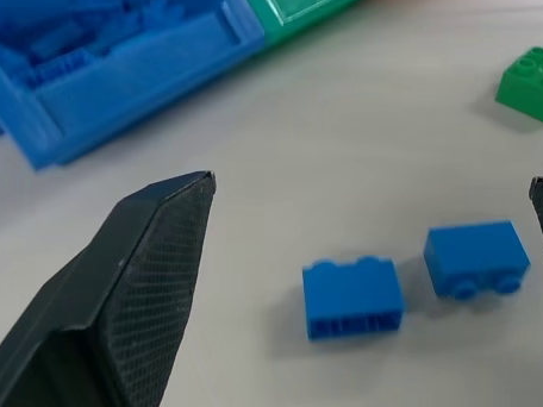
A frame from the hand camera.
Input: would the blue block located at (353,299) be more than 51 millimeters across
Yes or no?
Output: no
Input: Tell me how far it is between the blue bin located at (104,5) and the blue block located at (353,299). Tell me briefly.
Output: That's roughly 257 millimeters.
